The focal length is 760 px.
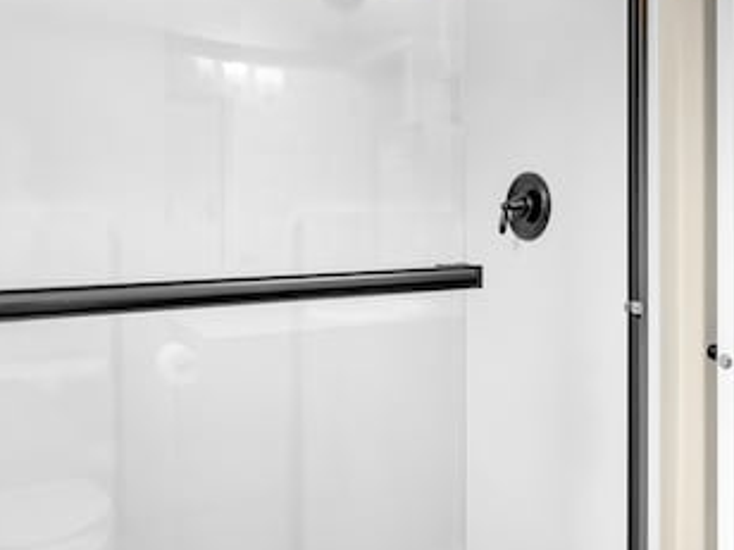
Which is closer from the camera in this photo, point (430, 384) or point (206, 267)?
point (206, 267)

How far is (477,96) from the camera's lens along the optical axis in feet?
5.75

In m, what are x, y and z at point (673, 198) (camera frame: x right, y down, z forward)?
(0.57, -0.14, 1.36)

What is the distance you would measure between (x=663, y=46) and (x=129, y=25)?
3.28 feet

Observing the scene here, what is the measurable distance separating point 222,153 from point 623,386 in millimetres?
921

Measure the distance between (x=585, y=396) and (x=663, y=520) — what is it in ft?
0.96

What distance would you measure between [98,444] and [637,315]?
3.39 feet

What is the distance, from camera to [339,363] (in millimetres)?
1737

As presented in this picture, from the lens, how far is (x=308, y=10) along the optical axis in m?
1.58

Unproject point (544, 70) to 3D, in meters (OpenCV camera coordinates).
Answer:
(0.40, -0.46, 1.62)

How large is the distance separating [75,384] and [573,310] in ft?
3.27

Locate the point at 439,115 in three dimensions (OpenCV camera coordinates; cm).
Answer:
(17, -38, 174)

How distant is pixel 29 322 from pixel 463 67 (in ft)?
3.46

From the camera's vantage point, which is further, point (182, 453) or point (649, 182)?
point (182, 453)

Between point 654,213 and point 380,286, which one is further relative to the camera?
point 380,286

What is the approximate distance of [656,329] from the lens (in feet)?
4.47

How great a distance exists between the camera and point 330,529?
175 centimetres

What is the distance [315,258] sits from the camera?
164 centimetres

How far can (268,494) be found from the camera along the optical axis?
5.52ft

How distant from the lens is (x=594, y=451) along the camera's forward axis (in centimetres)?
159

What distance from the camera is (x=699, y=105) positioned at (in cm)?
134
